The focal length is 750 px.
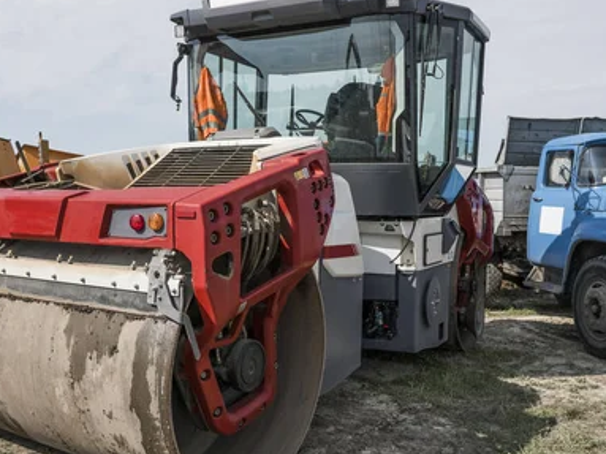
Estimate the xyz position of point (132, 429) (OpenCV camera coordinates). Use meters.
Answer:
(-0.64, 0.76, 2.77)

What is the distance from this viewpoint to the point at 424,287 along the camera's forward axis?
5014 millimetres

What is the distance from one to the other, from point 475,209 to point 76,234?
3937mm

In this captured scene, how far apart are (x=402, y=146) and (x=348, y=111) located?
1.49ft

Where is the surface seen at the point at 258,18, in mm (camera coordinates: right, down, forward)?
(-302, -1421, 5050)

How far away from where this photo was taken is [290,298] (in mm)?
3612

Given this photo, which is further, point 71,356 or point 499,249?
point 499,249

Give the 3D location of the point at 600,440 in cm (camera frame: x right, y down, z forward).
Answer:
(160, 115, 415)

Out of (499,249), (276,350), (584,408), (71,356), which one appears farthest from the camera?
(499,249)

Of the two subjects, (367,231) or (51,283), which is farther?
(367,231)

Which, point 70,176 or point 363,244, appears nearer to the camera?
point 70,176

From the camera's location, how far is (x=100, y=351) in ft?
9.36

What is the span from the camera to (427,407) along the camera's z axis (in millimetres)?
4633

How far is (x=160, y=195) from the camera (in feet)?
9.62

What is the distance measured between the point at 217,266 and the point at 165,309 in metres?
0.28

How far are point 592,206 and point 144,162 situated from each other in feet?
14.5

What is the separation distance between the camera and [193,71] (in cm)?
554

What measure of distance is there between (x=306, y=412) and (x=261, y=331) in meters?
0.44

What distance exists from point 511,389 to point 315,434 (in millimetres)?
1756

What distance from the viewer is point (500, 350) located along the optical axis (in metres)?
6.45

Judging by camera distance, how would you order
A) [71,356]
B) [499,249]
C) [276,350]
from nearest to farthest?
[71,356]
[276,350]
[499,249]

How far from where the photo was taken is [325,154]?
369cm

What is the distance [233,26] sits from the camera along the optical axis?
5.18m
